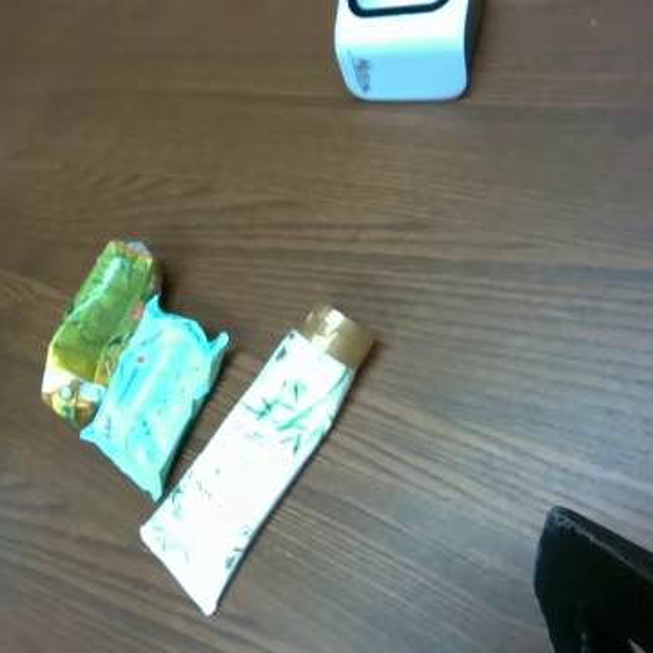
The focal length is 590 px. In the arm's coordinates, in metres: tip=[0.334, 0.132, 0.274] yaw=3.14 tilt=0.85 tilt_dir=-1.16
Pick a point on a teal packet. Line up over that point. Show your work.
Teal packet: at (171, 361)
Spot straight below the gripper: (454, 529)
Offset right in the picture ≈ -0.183 m
Offset up in the picture ≈ 0.114 m
Picture right, in the arm's axes = (cos(yaw), sin(yaw)) = (cos(3.14), sin(3.14)) = (-1.000, 0.002)
Picture up, in the arm's axes = (-sin(yaw), cos(yaw)) = (-0.002, -1.000)
Move = offset right × picture right + offset up × picture up = -0.183 × (-1.000, 0.002) + 0.114 × (-0.002, -1.000) = (0.183, -0.114) m
Target = tip + move = (0.334, 0.132) + (0.183, -0.114) = (0.517, 0.018) m
Length of the move = √(0.183² + (-0.114)²) = 0.216 m
Lined up already (within 0.02 m)? 0.216 ≥ 0.02, so no
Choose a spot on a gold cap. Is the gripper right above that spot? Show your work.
Gold cap: at (332, 332)
Spot straight below the gripper: (454, 529)
Offset right in the picture ≈ -0.056 m
Offset up in the picture ≈ 0.115 m
Picture right, in the arm's axes = (cos(yaw), sin(yaw)) = (cos(3.14), sin(3.14)) = (-1.000, 0.002)
Picture up, in the arm's axes = (-sin(yaw), cos(yaw)) = (-0.002, -1.000)
Move = offset right × picture right + offset up × picture up = -0.056 × (-1.000, 0.002) + 0.115 × (-0.002, -1.000) = (0.056, -0.115) m
Target = tip + move = (0.334, 0.132) + (0.056, -0.115) = (0.390, 0.017) m
Length of the move = √(0.056² + (-0.115)²) = 0.128 m
Lined up (within 0.02 m)? 0.128 ≥ 0.02, so no
